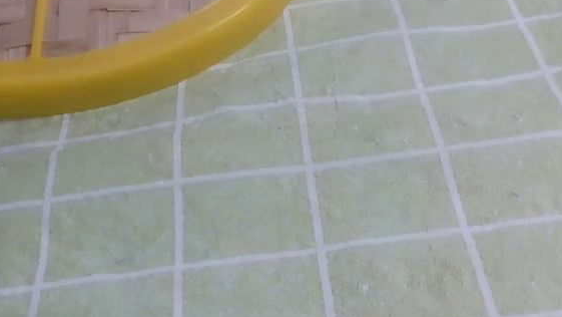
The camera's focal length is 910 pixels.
- Compared with pixel [234, 0], is pixel [111, 240] closer to the camera?
[A] No
[B] Yes
- B
- Which of the two, pixel [126, 91] or pixel [323, 188], is further from the camera?
[A] pixel [323, 188]
[B] pixel [126, 91]
- B
- Depth to pixel [430, 44], please.
[A] 13.4 centimeters
[B] 7.9 centimeters
[C] 22.9 centimeters
[D] 39.1 centimeters
- D
- What is the distance between pixel [430, 44] and pixel [463, 6], measured point to point?
[A] 3.3 centimeters
[B] 0.4 centimeters
[C] 1.7 centimeters
[D] 0.9 centimeters
- A
- Distance from pixel [234, 0] to pixel [206, 123]?
[A] 1.9 centimeters
[B] 7.0 centimeters
[C] 1.0 centimeters
[D] 3.7 centimeters
- B
- Determine the distance from pixel [111, 240] to pixel [126, 91].
[A] 15.5 centimeters
[B] 8.5 centimeters
- B
- is the camera less than 30 centimeters away from pixel [463, 6]
[A] Yes
[B] No
- B
- Distance of pixel [206, 123] from the lens?
[A] 36.5 centimeters
[B] 58.0 centimeters
- A
